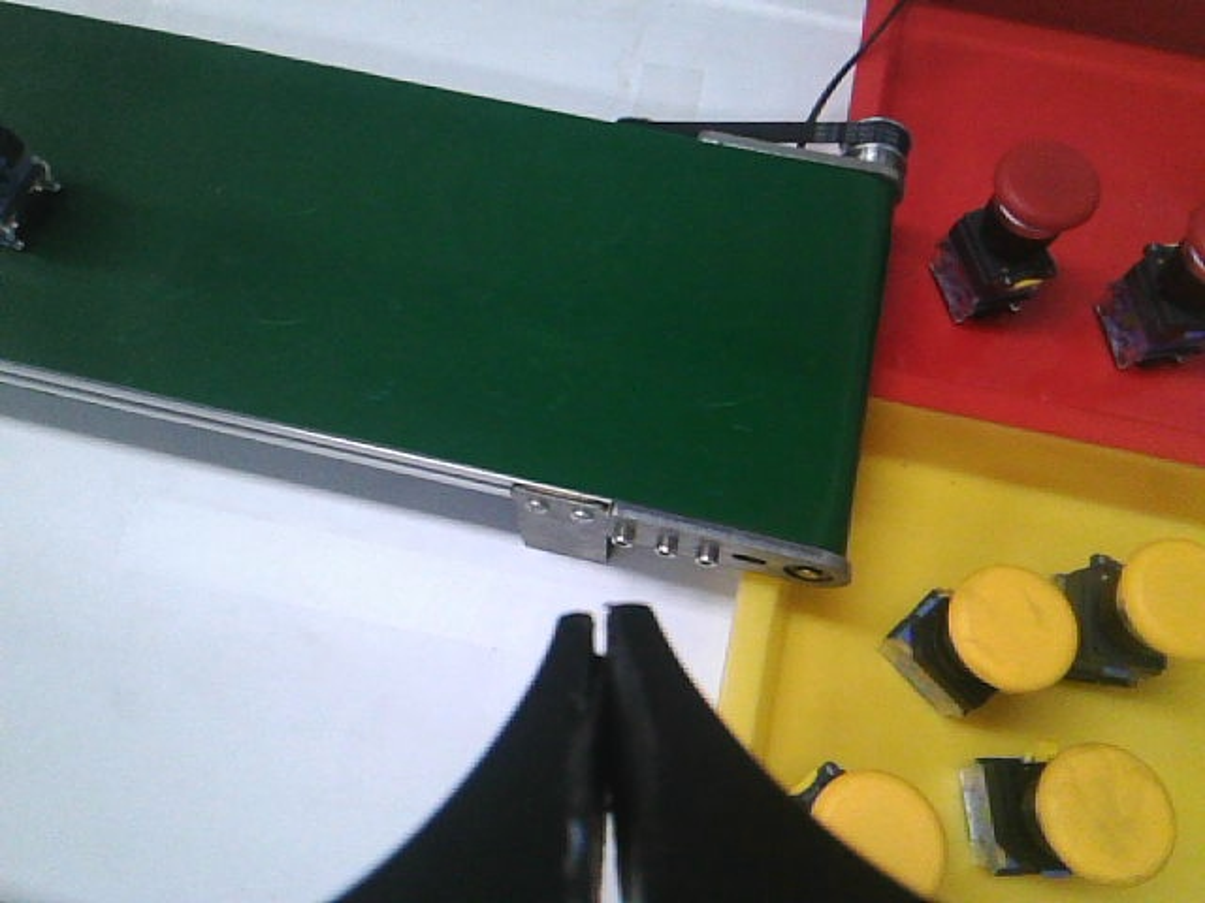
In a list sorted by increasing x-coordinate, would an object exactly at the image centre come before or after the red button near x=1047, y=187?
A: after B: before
B
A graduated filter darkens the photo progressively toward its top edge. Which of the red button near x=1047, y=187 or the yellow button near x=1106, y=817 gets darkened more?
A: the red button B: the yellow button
A
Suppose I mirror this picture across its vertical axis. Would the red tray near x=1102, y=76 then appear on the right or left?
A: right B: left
B
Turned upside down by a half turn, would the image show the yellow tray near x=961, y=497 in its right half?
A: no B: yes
A
